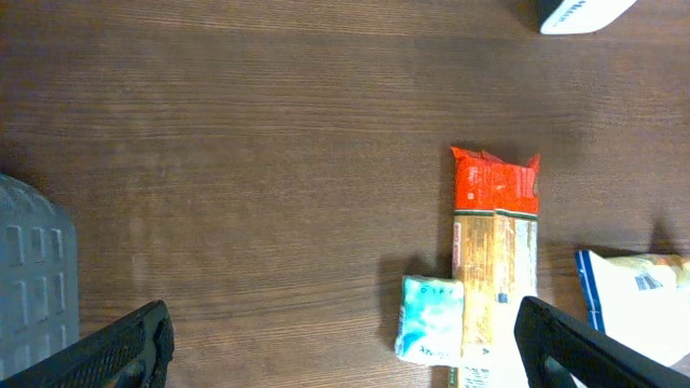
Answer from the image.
Q1. Would pushing the packet @ column 429, row 330 to the right, as seen from the camera, move it toward the white barcode scanner?
A1. yes

Q2. Sweeping a vertical line from the image's left edge toward its right, would it reach the white barcode scanner before the packet @ column 429, row 330?
A2. no

